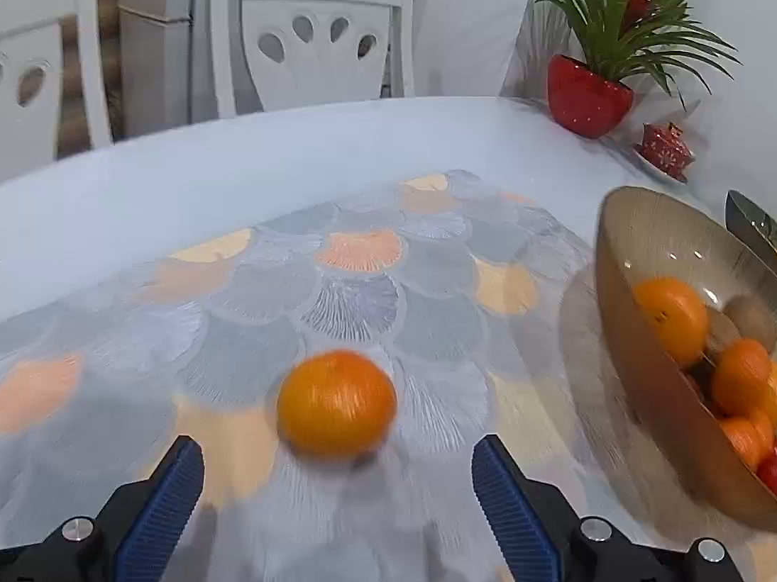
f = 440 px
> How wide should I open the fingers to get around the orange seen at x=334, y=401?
About 0.044 metres across.
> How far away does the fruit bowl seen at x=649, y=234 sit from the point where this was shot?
About 0.258 metres from the camera.
